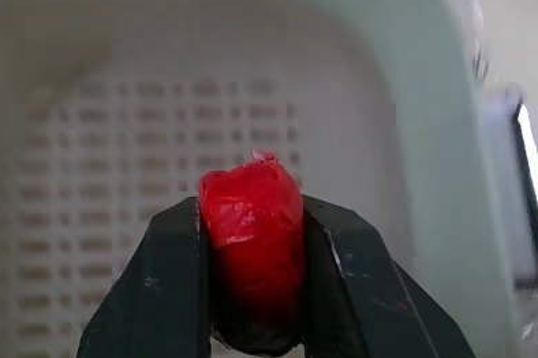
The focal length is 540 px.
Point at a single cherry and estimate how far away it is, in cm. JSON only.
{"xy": [250, 252], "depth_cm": 7.6}
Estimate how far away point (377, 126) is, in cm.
14.7
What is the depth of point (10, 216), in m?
0.16
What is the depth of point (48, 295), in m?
0.15
